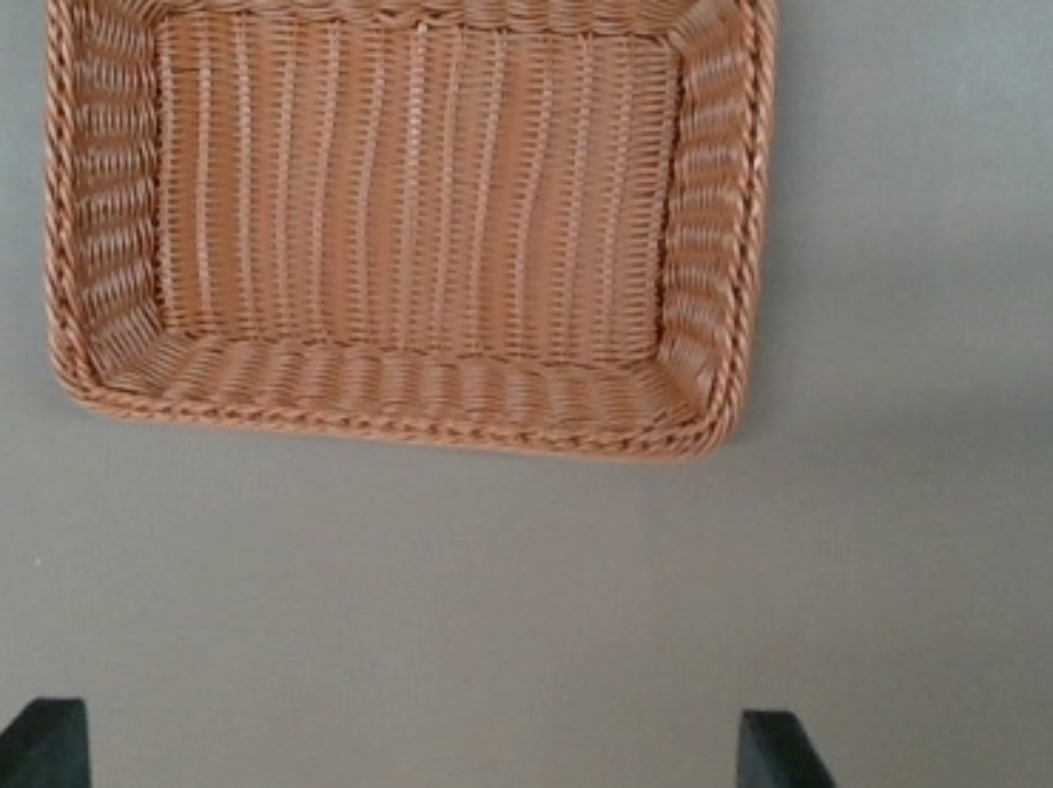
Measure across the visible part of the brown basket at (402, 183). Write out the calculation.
True size ≈ 34.3 cm
Edges: (49, 159), (762, 206)
Apparent size = sqrt((762 - 49)^2 + (206 - 159)^2) = 715 px
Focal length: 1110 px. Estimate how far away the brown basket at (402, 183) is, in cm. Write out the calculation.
Distance from the camera = focal length * true size / apparent size = 1110 * 34.3 / 715 = 53.2 cm
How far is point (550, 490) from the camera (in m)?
0.611
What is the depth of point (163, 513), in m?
0.621
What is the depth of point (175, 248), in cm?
59.4
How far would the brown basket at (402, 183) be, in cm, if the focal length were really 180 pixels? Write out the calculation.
Distance from the camera = focal length * true size / apparent size = 180 * 34.3 / 715 = 8.6 cm
